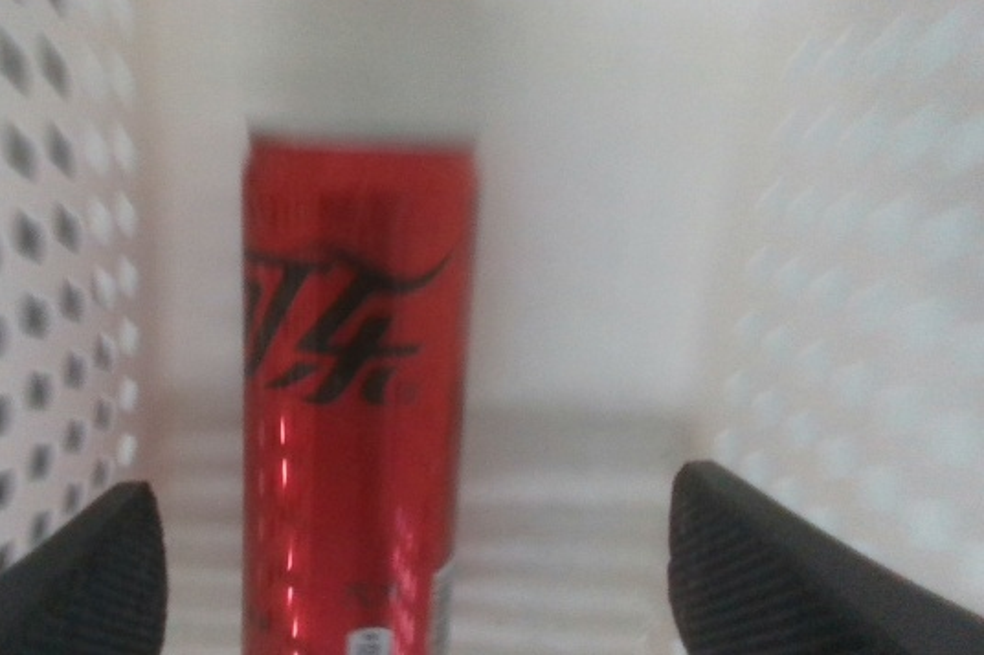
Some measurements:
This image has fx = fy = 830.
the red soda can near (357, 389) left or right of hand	left
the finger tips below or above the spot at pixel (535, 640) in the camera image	above
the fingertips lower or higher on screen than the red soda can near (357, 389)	lower
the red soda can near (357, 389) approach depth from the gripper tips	4.9 centimeters
